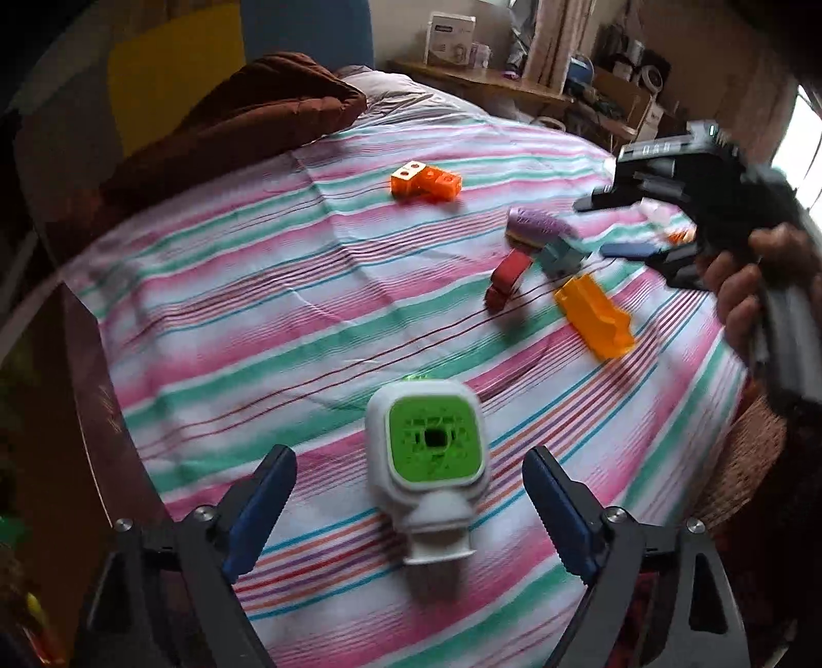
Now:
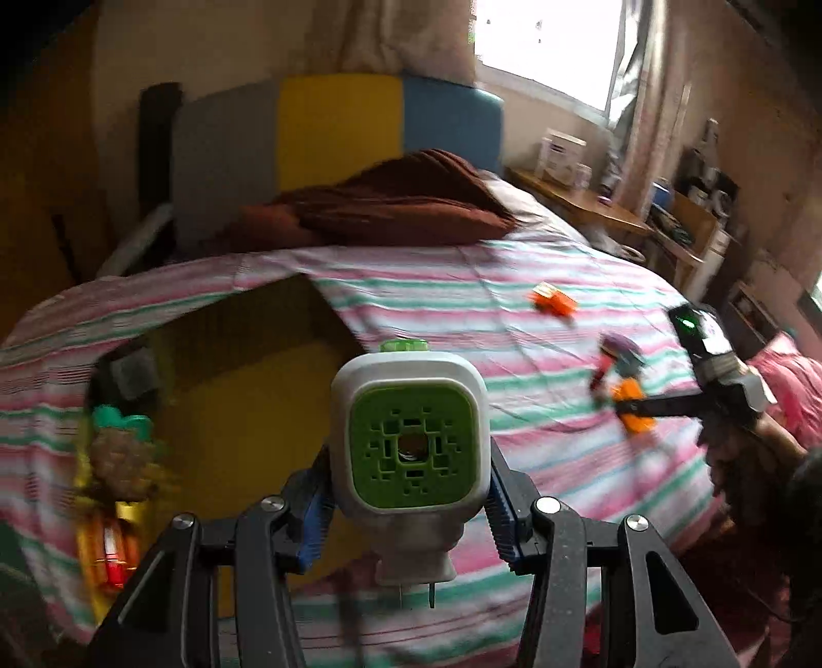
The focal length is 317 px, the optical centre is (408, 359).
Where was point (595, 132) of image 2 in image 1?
[492, 10]
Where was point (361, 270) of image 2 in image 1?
[155, 231]
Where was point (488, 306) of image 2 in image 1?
[314, 218]
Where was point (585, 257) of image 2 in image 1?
[482, 125]
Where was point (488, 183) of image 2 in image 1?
[353, 74]
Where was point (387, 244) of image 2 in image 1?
[195, 183]
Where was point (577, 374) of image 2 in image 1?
[466, 290]
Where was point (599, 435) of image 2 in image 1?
[515, 401]
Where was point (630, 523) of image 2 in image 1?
on the gripper
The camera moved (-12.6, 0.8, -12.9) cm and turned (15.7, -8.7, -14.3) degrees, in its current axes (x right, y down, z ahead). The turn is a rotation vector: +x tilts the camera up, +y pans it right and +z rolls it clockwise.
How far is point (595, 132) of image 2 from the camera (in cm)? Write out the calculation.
Match in image 1: (492, 10)
Lens distortion: too large to triangulate
Estimated depth ~ 112.4 cm
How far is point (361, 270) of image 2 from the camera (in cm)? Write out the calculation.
Match in image 1: (155, 231)
Lens distortion: too large to triangulate
Estimated depth ~ 43.0 cm
